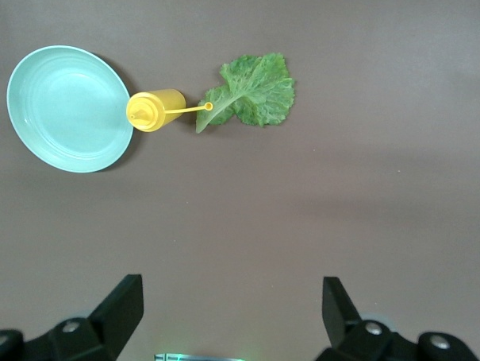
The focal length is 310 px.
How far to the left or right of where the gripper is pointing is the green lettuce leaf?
Right by 15 millimeters
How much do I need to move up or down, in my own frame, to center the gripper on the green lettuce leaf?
Up by 143 millimeters
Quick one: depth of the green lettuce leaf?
About 481 millimeters
